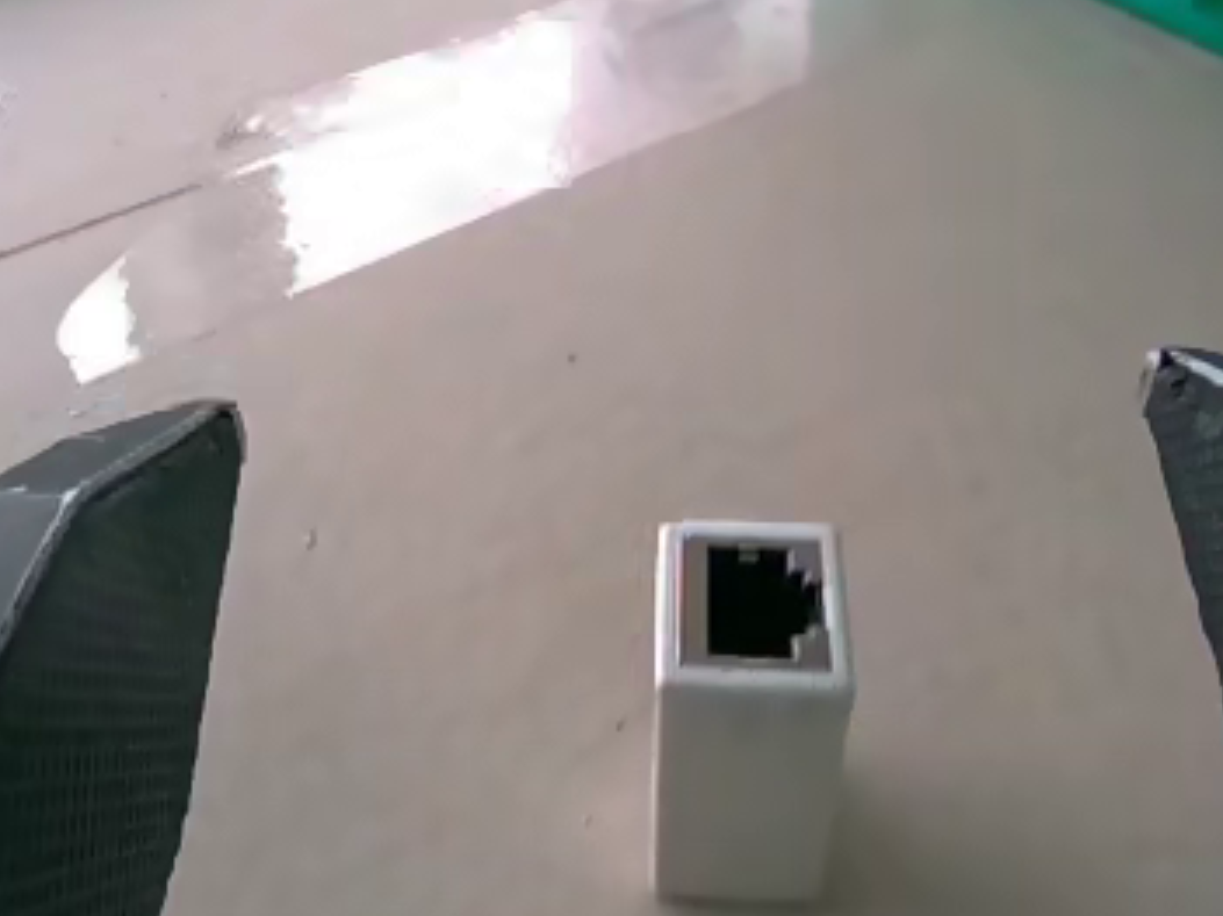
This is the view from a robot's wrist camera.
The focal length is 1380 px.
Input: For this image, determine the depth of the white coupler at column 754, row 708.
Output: 119 mm
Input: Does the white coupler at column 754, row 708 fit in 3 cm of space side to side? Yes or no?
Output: Yes
